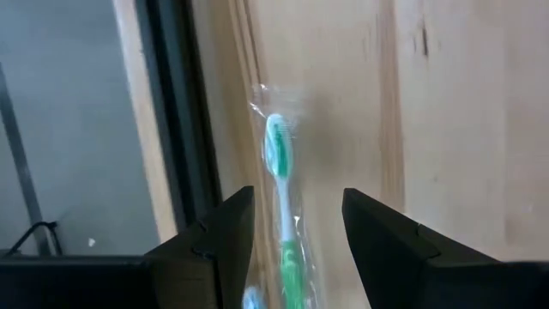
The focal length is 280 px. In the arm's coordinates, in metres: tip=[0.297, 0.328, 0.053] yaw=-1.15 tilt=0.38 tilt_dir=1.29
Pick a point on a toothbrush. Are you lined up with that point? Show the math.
Toothbrush: pixel (279, 153)
Spot straight below the gripper: (317, 186)
Offset right in the image ≈ -0.017 m
Offset up in the image ≈ 0.018 m
Image right, in the arm's axes = (cos(yaw), sin(yaw)) = (cos(-1.15), sin(-1.15)) = (0.408, -0.913)
Image up, in the arm's axes = (-sin(yaw), cos(yaw)) = (0.913, 0.408)
Move = offset right × image right + offset up × image up = -0.017 × (0.408, -0.913) + 0.018 × (0.913, 0.408) = (0.009, 0.023) m
Target = tip + move = (0.297, 0.328) + (0.009, 0.023) = (0.306, 0.351) m
Distance to move = √(0.009² + 0.023²) = 0.025 m
Lined up (within 0.02 m)? 0.025 ≥ 0.02, so no
